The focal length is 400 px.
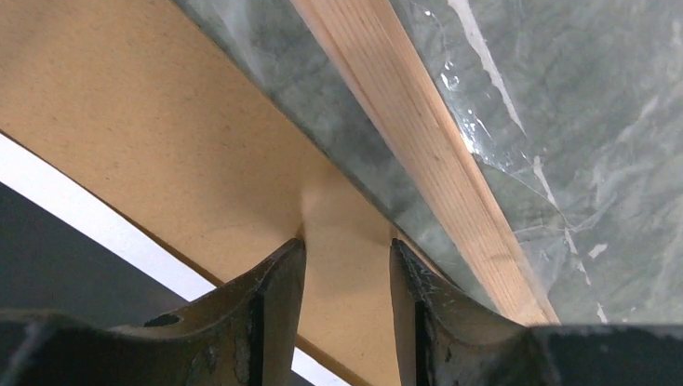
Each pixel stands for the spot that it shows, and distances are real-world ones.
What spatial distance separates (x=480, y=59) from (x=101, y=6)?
0.349 feet

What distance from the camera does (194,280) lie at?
16.0cm

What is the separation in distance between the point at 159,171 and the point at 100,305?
2.80 inches

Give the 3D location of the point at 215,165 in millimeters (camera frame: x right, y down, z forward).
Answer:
(-41, -9, 134)

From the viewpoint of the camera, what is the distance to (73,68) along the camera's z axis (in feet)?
0.378

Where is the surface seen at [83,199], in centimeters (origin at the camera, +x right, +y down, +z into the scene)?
(-8.6, 0.2, 13.8)

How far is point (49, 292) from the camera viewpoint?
0.159 metres

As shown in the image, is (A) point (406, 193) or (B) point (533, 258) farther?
(B) point (533, 258)

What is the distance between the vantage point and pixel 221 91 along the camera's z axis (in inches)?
4.76

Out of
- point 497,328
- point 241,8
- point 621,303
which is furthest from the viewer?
point 621,303

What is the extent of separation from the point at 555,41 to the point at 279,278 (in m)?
0.107

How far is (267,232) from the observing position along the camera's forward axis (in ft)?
0.495

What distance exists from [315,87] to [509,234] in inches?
3.85

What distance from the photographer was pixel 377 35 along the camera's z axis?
11.6cm

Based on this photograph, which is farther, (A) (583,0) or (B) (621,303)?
(B) (621,303)

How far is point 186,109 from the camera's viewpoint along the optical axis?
124 mm

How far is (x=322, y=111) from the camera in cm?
12.8

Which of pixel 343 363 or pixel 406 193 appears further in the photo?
pixel 343 363

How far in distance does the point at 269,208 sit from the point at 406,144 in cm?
5.3

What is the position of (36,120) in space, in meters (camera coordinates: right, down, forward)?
(-0.090, -0.021, 0.122)

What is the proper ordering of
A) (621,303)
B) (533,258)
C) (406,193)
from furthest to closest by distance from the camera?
(621,303) → (533,258) → (406,193)

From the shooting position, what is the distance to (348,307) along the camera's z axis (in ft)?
0.576

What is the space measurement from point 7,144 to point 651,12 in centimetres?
19.8
